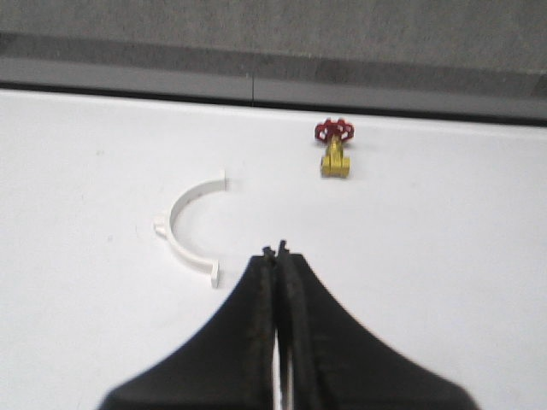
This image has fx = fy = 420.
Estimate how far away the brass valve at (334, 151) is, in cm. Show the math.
Physical size ≈ 7.1 cm
Edge pixels: (334, 122), (334, 175)
Size in pixels = 175 - 122 = 53 px
Depth = focal length × physical size / size in pixels = 420 × 7.1 / 53 = 56.3 cm
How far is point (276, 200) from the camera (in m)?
0.499
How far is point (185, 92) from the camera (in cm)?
61.2
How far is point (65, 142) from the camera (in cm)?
55.0
